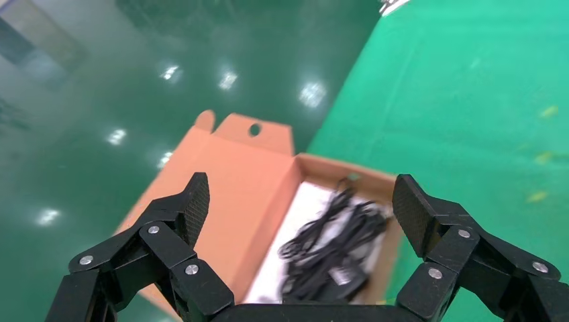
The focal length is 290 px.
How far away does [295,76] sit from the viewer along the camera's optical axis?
59.1 cm

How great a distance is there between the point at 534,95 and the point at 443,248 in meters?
0.427

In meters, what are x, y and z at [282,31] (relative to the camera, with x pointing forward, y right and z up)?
(0.682, -0.007, 0.313)

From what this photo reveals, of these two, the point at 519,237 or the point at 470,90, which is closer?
the point at 519,237

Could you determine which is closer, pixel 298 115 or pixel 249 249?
pixel 249 249

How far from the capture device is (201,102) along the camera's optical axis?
26.10 inches

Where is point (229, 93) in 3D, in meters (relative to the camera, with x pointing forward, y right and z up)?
(0.643, -0.122, 0.156)

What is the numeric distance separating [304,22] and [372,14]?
0.504 ft

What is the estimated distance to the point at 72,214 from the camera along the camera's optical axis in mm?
633

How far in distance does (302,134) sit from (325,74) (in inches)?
5.45

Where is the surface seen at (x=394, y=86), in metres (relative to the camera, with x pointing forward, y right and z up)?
(0.487, 0.182, 0.130)

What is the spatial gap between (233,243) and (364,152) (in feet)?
0.790

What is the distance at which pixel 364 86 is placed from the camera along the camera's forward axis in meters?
0.512

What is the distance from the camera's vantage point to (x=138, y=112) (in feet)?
2.412

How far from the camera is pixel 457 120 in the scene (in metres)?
0.416

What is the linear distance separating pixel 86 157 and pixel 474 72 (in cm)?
83.9

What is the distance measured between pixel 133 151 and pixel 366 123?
1.693 feet

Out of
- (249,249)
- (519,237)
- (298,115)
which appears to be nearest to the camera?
(519,237)

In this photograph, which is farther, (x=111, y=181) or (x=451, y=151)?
(x=111, y=181)

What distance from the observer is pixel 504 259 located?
0.313ft

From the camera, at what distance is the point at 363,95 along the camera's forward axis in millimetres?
503

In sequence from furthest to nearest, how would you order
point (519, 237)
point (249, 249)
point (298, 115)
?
point (298, 115) > point (249, 249) > point (519, 237)

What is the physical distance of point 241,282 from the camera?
409 mm
